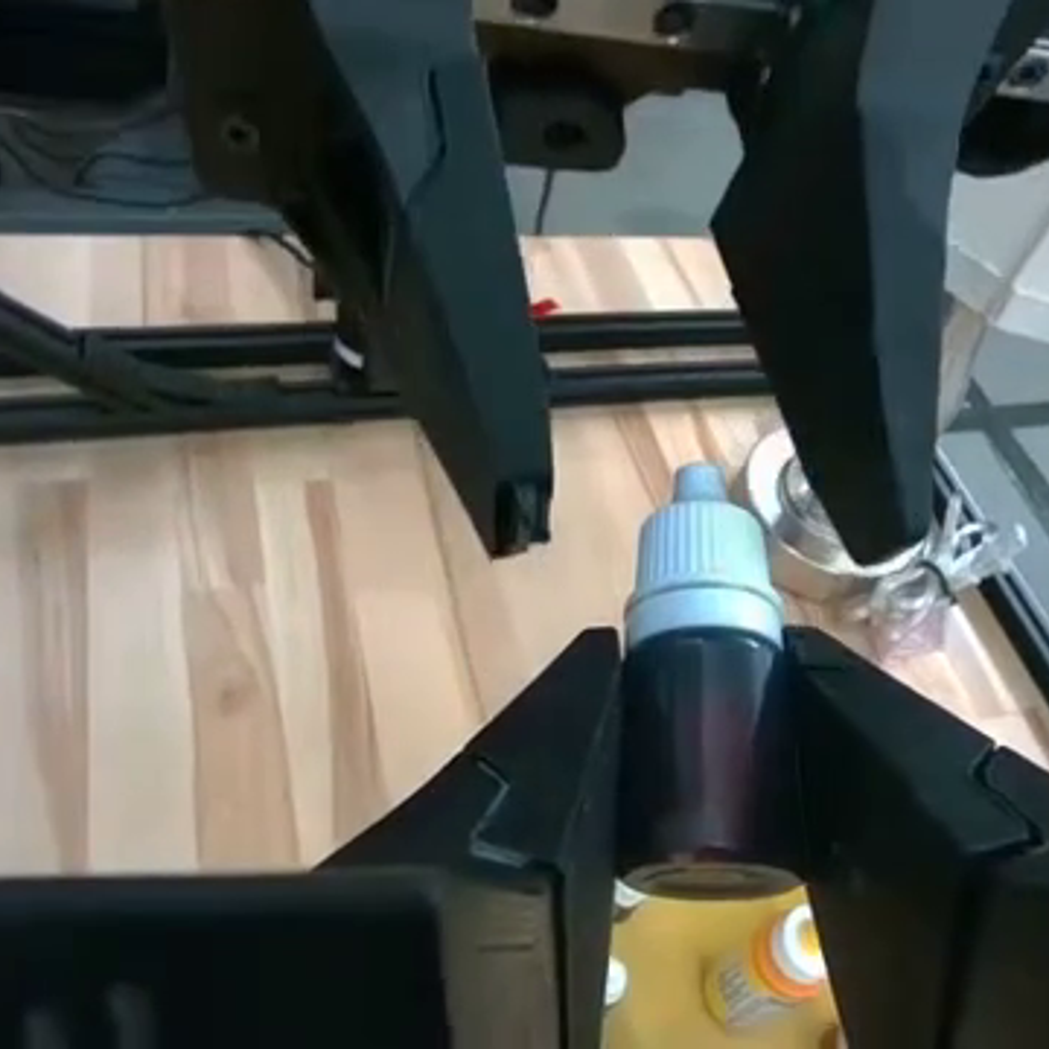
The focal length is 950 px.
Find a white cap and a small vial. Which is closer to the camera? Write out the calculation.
White cap: at (700, 587), depth ≈ 9.9 cm
Small vial: at (764, 977), depth ≈ 38.0 cm
Comparison: 9.9 < 38.0
Answer: white cap
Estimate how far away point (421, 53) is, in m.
0.095
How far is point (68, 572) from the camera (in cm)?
49.5
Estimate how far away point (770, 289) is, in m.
0.134
